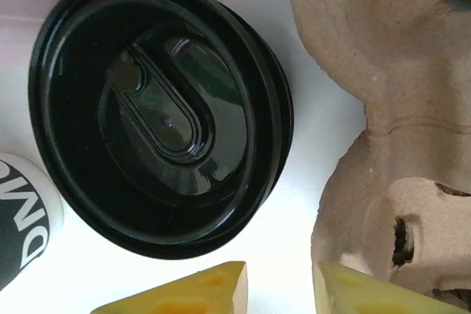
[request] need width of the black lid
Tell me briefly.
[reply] 89mm or so.
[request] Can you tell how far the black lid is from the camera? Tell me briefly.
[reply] Maybe 124mm.
